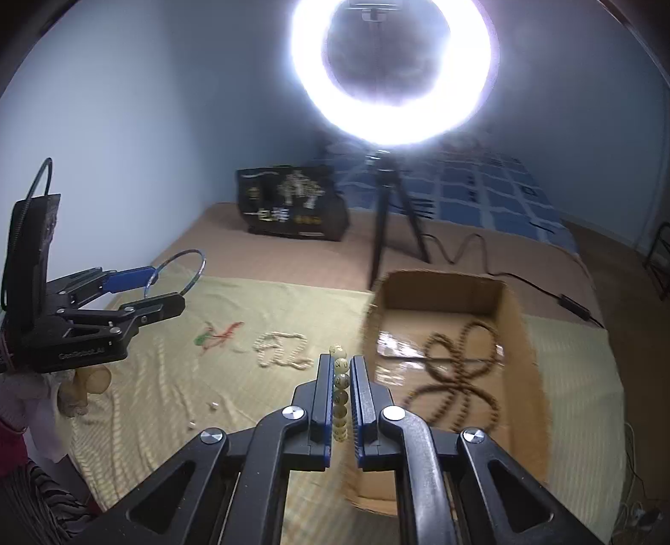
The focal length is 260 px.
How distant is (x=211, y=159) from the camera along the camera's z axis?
67.6cm

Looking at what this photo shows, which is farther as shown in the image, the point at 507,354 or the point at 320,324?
the point at 320,324

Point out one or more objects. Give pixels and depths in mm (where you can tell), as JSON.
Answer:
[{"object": "lit ring light", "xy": [392, 69]}, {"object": "pale bead necklace", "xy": [283, 351]}, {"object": "tripod", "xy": [383, 223], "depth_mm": 371}, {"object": "long brown bead strand", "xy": [458, 372]}]

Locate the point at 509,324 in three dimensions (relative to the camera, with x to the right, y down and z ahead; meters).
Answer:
(0.209, 0.058, 0.259)

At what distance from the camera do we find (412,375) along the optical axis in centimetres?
26.6

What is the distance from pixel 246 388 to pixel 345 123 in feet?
1.182

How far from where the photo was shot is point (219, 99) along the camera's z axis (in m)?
0.619

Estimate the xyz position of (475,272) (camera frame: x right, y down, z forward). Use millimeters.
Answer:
(237, -3, 399)

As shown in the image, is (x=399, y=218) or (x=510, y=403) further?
(x=399, y=218)

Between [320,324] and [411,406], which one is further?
[320,324]

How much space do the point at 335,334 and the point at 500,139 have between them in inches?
58.98

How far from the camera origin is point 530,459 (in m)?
0.139

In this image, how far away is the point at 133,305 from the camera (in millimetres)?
135

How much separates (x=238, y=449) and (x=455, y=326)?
12.23 inches

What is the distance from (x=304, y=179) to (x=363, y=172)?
470mm

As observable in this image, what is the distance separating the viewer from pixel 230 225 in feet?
2.053

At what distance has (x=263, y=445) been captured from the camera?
0.186 feet

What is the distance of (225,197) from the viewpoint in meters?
0.767
